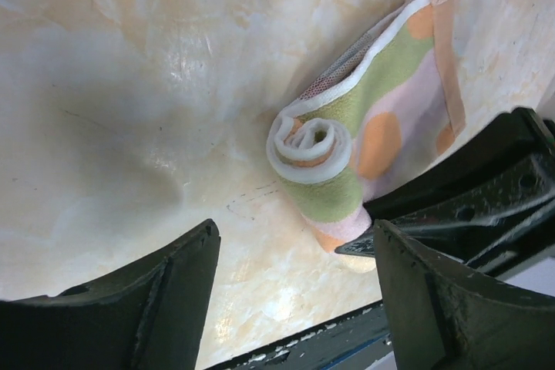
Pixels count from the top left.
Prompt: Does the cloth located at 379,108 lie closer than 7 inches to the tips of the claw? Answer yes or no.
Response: Yes

